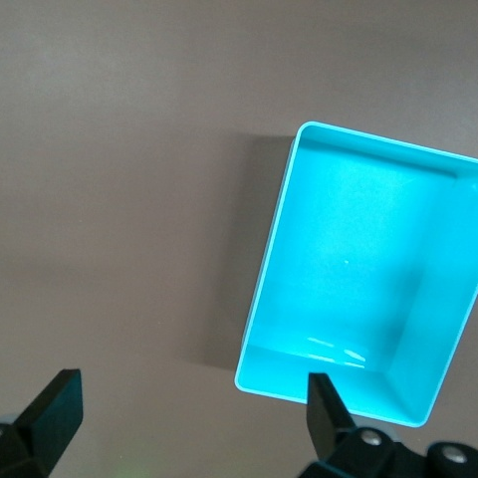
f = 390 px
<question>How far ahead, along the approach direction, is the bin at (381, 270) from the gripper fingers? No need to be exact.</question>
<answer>36 centimetres</answer>
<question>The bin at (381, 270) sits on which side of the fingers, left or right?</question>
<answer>right</answer>
